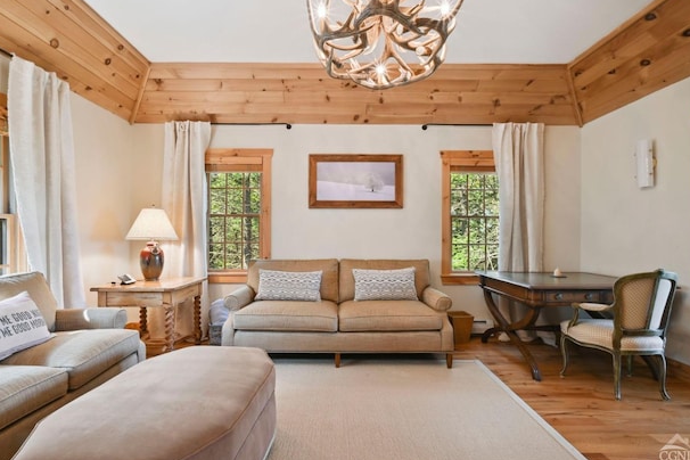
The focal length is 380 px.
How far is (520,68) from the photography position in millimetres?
3902

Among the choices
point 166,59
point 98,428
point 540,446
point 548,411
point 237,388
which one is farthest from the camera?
point 166,59

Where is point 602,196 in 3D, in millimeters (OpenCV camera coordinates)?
(2719, -353, 4047)

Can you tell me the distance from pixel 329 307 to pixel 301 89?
2.30 metres

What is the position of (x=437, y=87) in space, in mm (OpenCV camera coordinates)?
(979, -1513, 4035)

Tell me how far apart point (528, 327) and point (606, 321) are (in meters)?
0.60

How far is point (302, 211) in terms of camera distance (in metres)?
4.31

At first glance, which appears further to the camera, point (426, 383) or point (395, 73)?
point (395, 73)

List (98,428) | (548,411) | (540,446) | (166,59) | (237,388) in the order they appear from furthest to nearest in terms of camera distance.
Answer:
1. (166,59)
2. (548,411)
3. (540,446)
4. (237,388)
5. (98,428)

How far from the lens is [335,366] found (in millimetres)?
3316

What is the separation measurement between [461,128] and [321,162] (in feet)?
5.42

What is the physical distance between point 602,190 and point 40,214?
5.17 m

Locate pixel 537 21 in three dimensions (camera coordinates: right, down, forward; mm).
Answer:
(1617, -1753, 3222)

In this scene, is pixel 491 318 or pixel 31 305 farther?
pixel 491 318

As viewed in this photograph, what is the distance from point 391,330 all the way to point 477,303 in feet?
5.13

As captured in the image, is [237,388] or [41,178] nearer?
[237,388]

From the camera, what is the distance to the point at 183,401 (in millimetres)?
1464

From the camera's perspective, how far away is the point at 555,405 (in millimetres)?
2609

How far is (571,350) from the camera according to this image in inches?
153

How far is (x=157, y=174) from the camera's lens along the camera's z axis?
14.0 ft

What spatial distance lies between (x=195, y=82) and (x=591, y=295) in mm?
4216

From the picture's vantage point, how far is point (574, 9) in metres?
3.05

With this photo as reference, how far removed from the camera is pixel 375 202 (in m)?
4.31
